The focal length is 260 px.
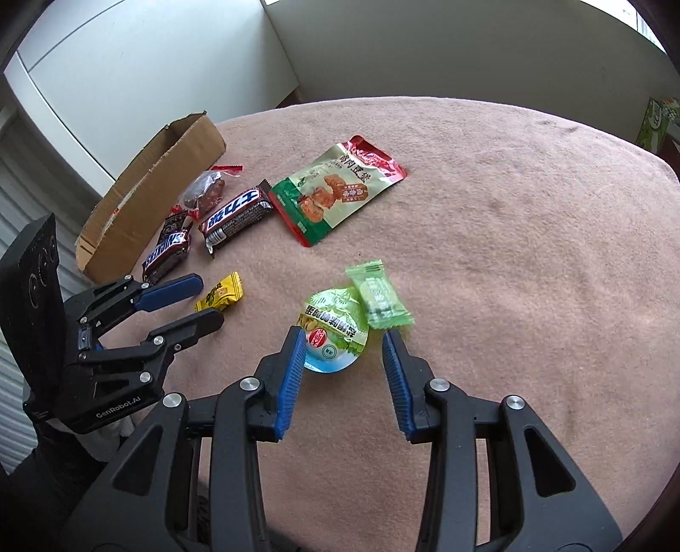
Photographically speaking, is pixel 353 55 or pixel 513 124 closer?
pixel 513 124

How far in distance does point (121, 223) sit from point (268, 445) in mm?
276

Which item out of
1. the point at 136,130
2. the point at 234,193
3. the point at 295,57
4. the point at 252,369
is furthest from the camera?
the point at 295,57

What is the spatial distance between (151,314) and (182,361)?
2.91 inches

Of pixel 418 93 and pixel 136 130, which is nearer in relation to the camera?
pixel 136 130

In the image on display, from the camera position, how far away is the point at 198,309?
0.596 ft

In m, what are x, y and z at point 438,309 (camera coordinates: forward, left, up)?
(0.137, -0.054, -0.023)

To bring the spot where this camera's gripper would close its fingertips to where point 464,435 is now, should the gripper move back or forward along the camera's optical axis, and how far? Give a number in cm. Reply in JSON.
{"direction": "back", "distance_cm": 7.7}

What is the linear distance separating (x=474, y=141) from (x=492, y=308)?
155 mm

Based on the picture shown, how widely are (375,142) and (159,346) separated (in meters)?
0.237

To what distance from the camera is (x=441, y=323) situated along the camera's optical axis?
0.132 meters

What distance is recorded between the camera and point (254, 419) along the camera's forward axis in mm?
64

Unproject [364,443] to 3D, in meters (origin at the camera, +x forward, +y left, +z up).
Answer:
(0.112, -0.012, -0.090)

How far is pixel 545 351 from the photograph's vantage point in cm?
10.4

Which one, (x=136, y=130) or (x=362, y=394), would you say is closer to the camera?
(x=362, y=394)

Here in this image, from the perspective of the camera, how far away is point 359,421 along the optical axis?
0.119 meters

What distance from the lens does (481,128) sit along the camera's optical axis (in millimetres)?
198

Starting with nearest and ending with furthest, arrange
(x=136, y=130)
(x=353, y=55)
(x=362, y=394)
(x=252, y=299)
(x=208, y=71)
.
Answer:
1. (x=362, y=394)
2. (x=252, y=299)
3. (x=136, y=130)
4. (x=208, y=71)
5. (x=353, y=55)

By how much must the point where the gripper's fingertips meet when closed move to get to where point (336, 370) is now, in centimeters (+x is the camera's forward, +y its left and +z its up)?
(0.7, 0.3, -2.0)

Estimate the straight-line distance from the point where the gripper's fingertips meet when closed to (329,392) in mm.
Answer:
32

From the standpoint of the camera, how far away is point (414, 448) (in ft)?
0.342

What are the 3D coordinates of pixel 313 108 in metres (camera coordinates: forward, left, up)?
(0.294, 0.035, 0.207)

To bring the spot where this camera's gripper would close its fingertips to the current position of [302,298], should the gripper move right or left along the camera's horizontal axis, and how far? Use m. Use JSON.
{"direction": "left", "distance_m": 0.025}

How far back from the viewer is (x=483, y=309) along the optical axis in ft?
0.422

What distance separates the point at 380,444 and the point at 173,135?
51.7 cm

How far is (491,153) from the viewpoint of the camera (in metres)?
0.179

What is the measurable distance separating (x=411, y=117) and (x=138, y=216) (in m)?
0.325
